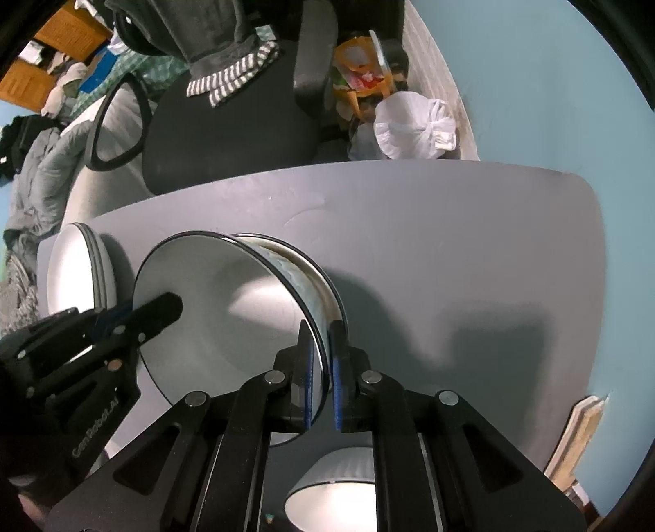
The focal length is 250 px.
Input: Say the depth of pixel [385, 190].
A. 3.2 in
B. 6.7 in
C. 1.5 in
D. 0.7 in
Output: B.
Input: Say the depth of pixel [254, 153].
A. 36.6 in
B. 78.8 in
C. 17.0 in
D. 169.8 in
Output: C.
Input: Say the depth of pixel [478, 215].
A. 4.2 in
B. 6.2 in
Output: B.
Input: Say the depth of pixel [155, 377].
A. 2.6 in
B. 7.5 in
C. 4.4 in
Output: C.
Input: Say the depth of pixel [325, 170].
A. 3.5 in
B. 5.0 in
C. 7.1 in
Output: C.
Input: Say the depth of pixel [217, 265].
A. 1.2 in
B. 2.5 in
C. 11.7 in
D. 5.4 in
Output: D.
